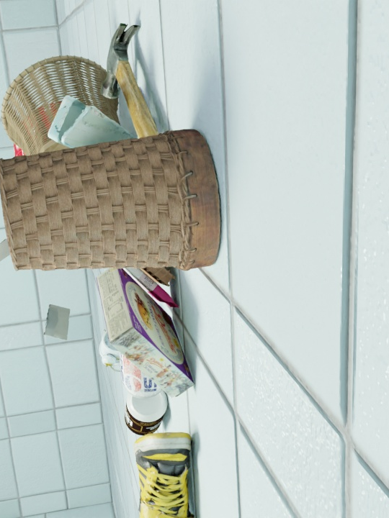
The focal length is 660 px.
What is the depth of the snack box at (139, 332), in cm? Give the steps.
Edge pixels: (97, 283), (193, 385)
True span ≈ 19.4 cm
Apparent span = √((193 − 97)² + (385 − 283)²) = 140 px
Distance from the camera = focal length × true span / apparent span = 660 × 19.4 / 140 = 91.5 cm
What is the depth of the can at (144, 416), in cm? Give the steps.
Edge pixels: (146, 396), (145, 434)
True span ≈ 7.0 cm
Apparent span = √((146 − 145)² + (434 − 396)²) = 38 px
Distance from the camera = focal length × true span / apparent span = 660 × 7.0 / 38 = 121.6 cm
